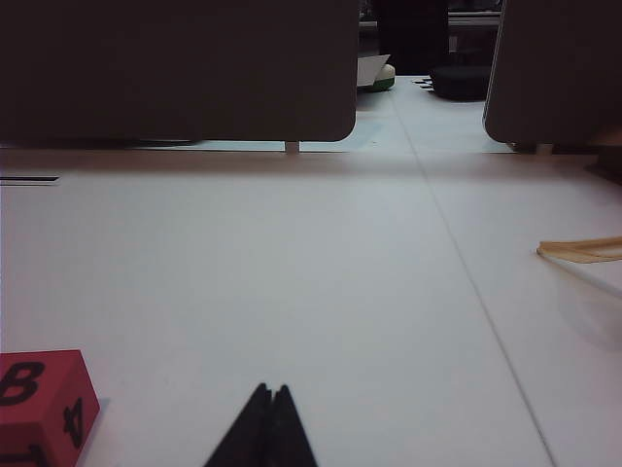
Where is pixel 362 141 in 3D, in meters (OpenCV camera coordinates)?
(0.083, -0.161, 0.786)

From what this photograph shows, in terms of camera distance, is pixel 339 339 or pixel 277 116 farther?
pixel 277 116

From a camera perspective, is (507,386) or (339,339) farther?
(339,339)

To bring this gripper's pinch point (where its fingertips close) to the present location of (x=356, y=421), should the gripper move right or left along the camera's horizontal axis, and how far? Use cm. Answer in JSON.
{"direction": "right", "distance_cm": 3.4}

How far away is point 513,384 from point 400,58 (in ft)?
8.28

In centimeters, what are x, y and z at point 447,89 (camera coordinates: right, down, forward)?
(31.3, -34.0, 106.2)

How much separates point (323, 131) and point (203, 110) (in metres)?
0.19

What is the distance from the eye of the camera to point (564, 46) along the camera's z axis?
621 millimetres

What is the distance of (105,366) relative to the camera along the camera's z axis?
31.7 centimetres

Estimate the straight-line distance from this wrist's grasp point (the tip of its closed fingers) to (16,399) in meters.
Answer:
0.20

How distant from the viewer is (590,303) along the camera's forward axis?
15.02 inches

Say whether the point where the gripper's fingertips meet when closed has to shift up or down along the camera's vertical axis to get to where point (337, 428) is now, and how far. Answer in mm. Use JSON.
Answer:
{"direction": "down", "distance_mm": 83}

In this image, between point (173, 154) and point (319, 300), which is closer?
point (319, 300)

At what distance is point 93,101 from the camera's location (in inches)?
26.93

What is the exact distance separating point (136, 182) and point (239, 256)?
260 mm

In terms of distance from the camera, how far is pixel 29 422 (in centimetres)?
21.3

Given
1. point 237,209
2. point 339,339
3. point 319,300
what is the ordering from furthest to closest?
point 237,209, point 319,300, point 339,339

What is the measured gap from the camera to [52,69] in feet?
2.17

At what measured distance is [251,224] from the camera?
20.09 inches

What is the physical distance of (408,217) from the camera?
0.53 metres

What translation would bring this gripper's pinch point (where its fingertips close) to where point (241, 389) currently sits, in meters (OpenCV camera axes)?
(-0.042, 0.069, 0.203)

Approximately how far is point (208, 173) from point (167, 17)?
21.9cm

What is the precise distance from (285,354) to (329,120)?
1.480ft

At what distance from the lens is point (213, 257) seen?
1.463 feet

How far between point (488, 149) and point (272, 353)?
0.58 meters

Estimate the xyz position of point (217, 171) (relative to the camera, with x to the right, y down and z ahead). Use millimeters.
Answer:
(-147, -90, 656)

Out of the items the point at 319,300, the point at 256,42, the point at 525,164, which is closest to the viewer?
the point at 319,300
